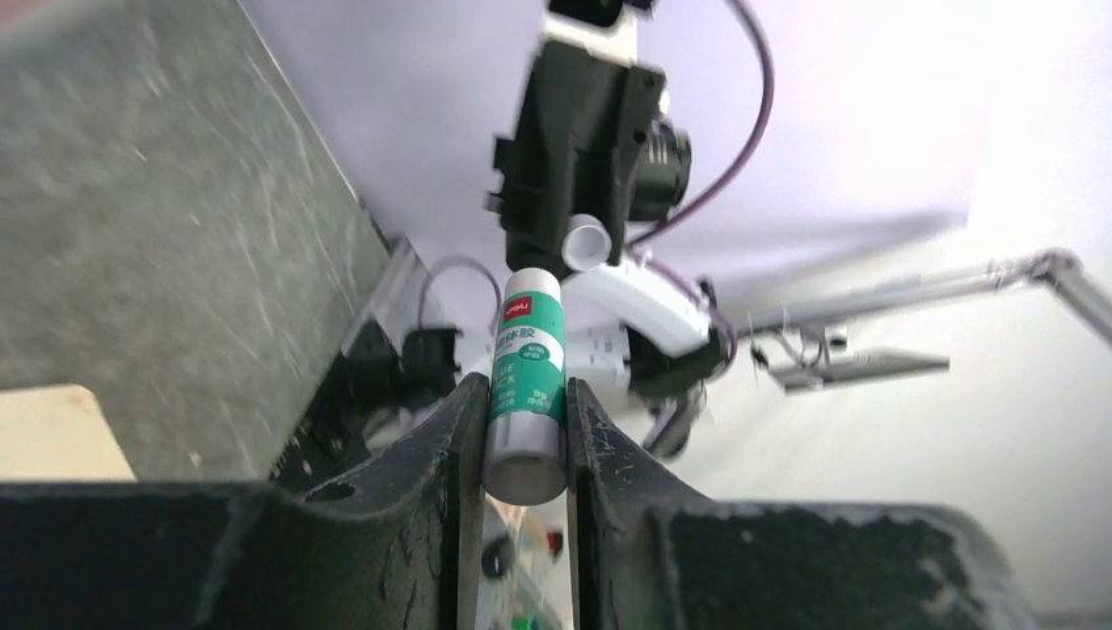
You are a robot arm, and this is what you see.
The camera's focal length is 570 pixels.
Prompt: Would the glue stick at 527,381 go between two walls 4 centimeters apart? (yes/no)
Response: yes

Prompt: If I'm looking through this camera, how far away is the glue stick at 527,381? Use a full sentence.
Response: The distance from the camera to the glue stick at 527,381 is 13.5 centimeters.

